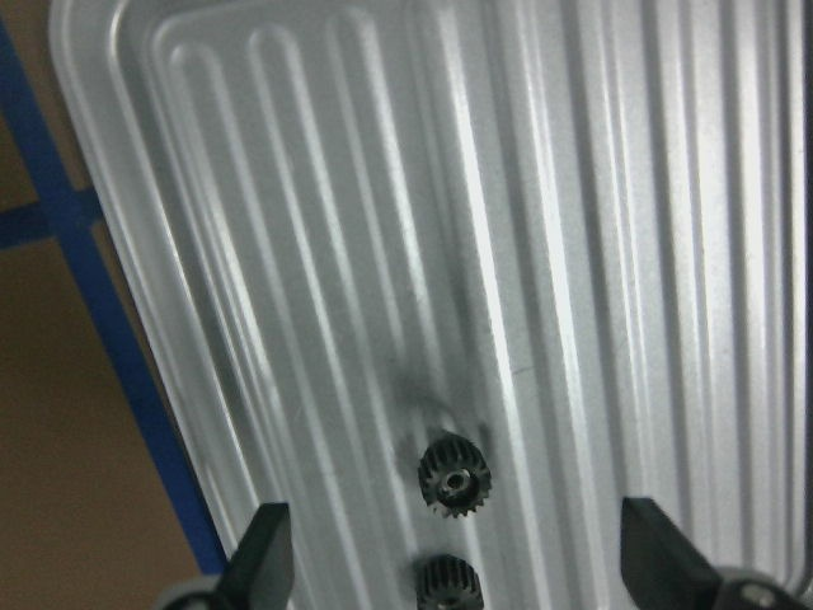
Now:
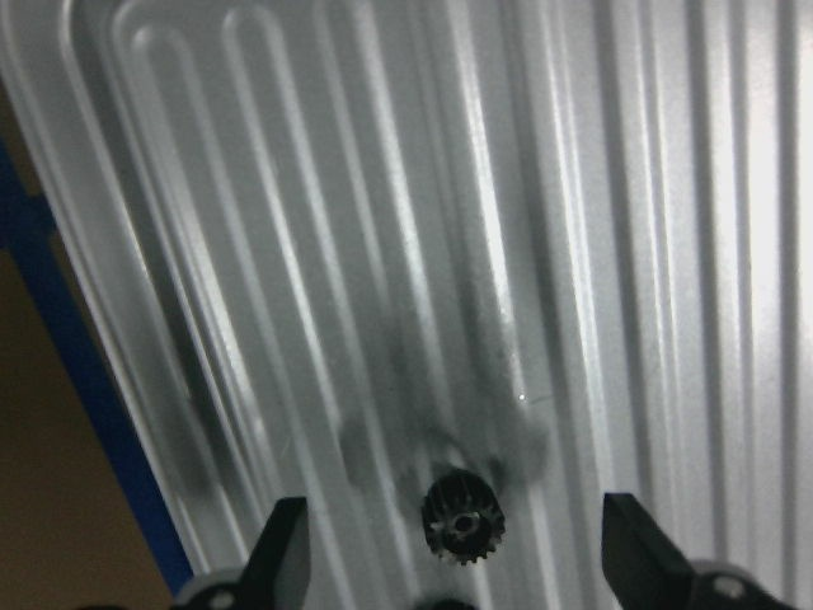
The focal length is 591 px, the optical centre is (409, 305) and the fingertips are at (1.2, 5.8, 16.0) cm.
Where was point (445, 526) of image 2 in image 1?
[438, 482]
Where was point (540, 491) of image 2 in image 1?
[523, 453]
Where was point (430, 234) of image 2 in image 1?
[424, 223]
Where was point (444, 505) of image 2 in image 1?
[438, 463]
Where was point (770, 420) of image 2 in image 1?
[725, 388]
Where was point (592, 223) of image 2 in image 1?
[565, 213]
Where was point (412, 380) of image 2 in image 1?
[409, 353]
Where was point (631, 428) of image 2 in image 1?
[603, 396]
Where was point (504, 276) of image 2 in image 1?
[490, 260]
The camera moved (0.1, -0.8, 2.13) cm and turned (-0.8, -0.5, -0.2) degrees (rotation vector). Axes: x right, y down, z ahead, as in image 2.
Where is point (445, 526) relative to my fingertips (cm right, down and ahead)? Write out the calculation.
Match in image 1: (438, 482)
Lens distortion: small
Without the rotation = (438, 482) rotated by (0.8, 0.5, 0.2) degrees = (442, 473)
Disparity in y = 473 - 526 = -53 px
Pixels from centre = 473 - 305 = 168 px
Depth = (focal length * move down - pixels from centre * move ahead) / disparity = (591 * (-0.8) - 168 * 2.13) / (-53) = (-472.8 - 357.84) / (-53) = -830.64 / (-53) = 15.7 cm
Right of the camera = (x - centre x) * depth / focal length = (445 - 409) * 15.7 / 591 = 1.0 cm
Down from the camera = (y - centre y) * depth / focal length = (526 - 305) * 15.7 / 591 = 5.9 cm
From the fingertips = (right, down, depth) - fingertips = (1.0, 5.9, 15.7) - (1.2, 5.8, 16.0) = (-0.2, 0.1, -0.3) cm
If I closed now, would that point be between the fingertips? yes
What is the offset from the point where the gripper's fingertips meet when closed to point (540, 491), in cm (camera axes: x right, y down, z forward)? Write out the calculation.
Match in image 1: (523, 453)
Lens distortion: small
Without the rotation = (523, 453) rotated by (0.8, 0.5, 0.2) degrees = (527, 445)
Disparity in y = 445 - 491 = -46 px
Pixels from centre = 445 - 305 = 140 px
Depth = (focal length * move down - pixels from centre * move ahead) / disparity = (591 * (-0.8) - 140 * 2.13) / (-46) = (-472.8 - 298.2) / (-46) = -771 / (-46) = 16.8 cm
Right of the camera = (x - centre x) * depth / focal length = (540 - 409) * 16.8 / 591 = 3.7 cm
Down from the camera = (y - centre y) * depth / focal length = (491 - 305) * 16.8 / 591 = 5.3 cm
From the fingertips = (right, down, depth) - fingertips = (3.7, 5.3, 16.8) - (1.2, 5.8, 16.0) = (2.5, -0.5, 0.8) cm
If I closed now, would that point be between the fingertips? maybe
